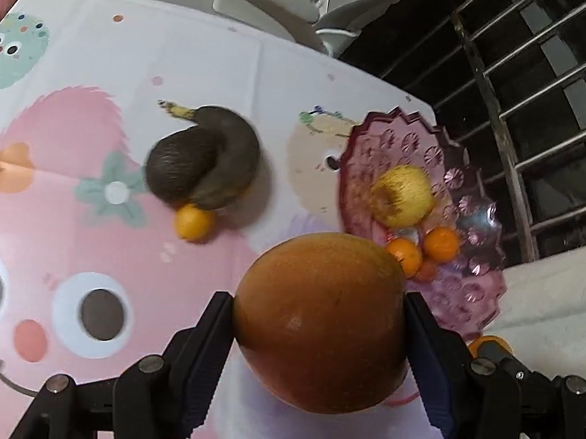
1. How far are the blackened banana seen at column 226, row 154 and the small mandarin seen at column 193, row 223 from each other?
approx. 2.4in
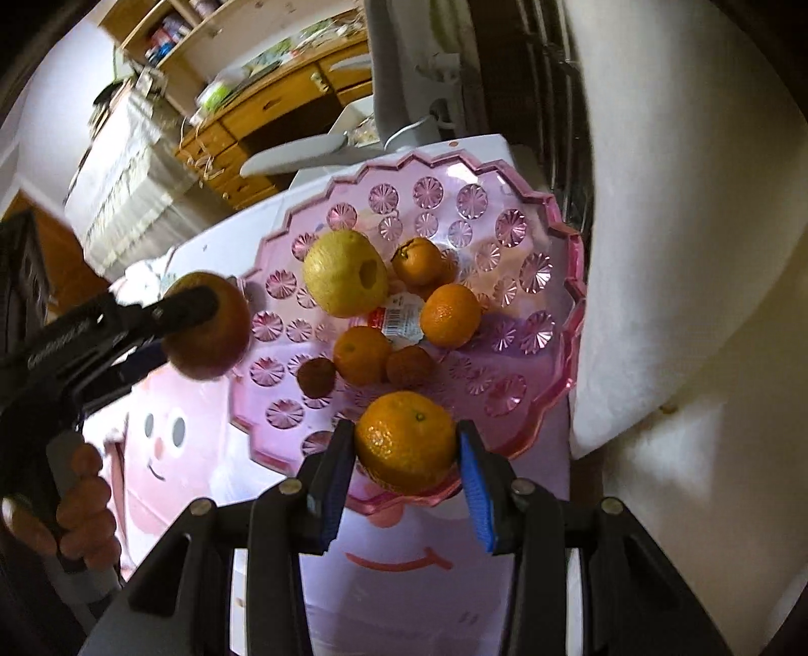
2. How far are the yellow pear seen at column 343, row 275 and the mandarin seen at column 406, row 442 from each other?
approx. 5.6in
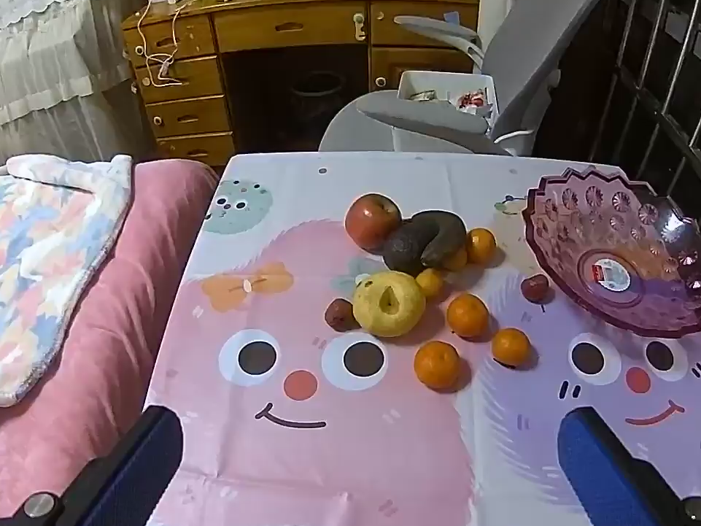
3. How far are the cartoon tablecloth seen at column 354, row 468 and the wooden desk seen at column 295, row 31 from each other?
approx. 50.7in
